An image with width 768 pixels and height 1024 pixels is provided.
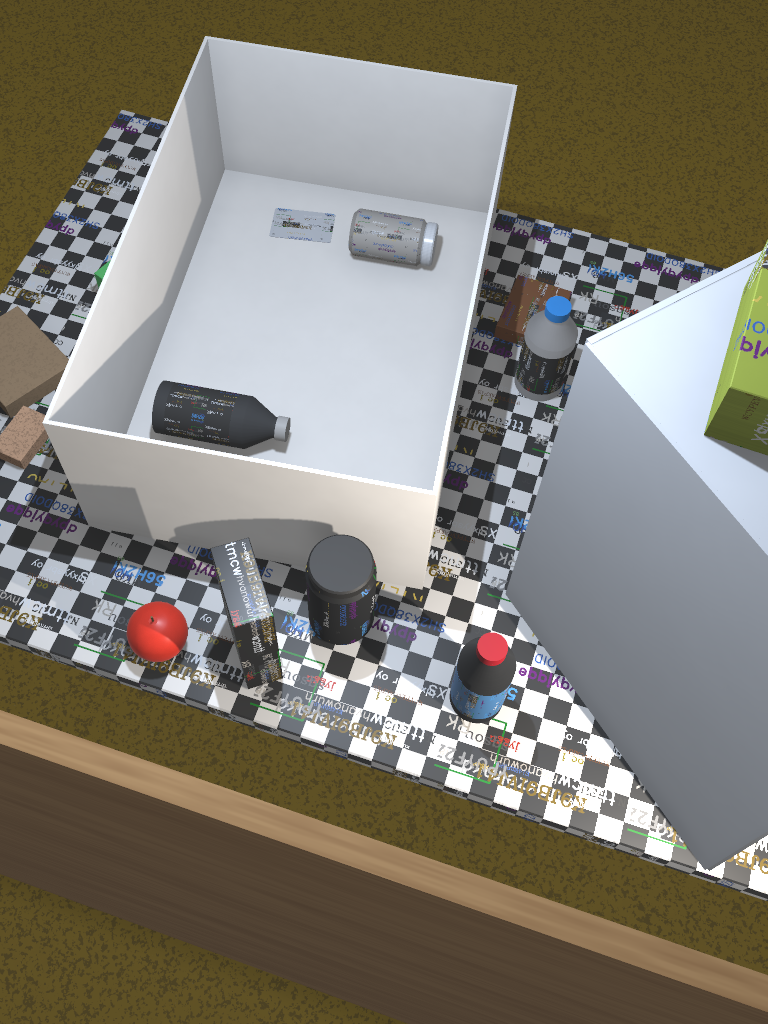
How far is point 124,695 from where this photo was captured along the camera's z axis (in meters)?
1.832

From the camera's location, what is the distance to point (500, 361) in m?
1.389

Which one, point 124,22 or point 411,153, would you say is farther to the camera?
point 124,22

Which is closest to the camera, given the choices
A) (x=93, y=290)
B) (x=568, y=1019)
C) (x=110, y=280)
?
(x=568, y=1019)

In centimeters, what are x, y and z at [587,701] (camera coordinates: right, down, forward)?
(22.2, 20.6, 115.8)

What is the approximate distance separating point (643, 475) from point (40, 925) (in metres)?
1.288

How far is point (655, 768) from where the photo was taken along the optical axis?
42.44 inches

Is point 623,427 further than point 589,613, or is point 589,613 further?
point 589,613

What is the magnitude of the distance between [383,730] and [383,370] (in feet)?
1.560

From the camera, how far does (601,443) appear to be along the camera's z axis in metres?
0.868

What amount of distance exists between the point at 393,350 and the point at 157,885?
70.8 cm

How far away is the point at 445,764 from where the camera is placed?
113.1 centimetres

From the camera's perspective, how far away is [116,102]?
2533 millimetres

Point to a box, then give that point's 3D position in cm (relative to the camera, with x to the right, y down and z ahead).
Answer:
(248,612), at (-13.0, 9.6, 101.9)

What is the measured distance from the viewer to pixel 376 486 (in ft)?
3.422

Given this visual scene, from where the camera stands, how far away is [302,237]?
1.477 meters

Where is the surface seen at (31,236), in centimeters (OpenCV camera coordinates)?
(-77.0, -60.2, 232.3)

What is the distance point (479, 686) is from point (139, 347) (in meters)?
0.596

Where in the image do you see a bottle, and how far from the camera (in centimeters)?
(482, 678), 105.5 centimeters
